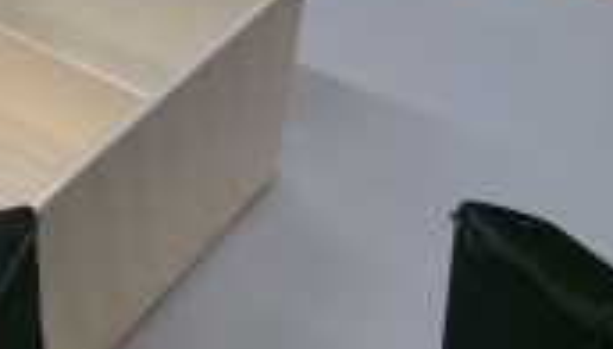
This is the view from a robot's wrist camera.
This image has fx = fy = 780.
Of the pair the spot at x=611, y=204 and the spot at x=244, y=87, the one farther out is the spot at x=611, y=204.
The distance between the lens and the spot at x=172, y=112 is 7.4 in.
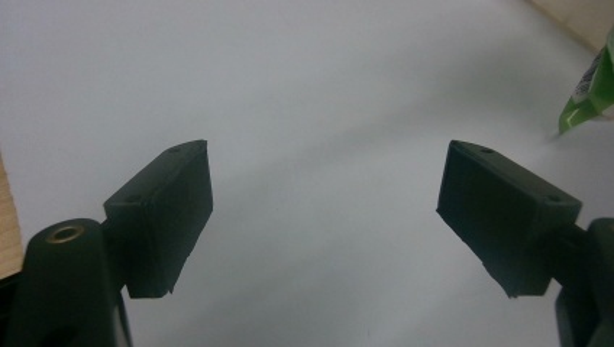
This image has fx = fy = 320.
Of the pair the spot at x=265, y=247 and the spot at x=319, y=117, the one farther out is the spot at x=319, y=117.
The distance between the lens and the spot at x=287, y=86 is 9.2 in.
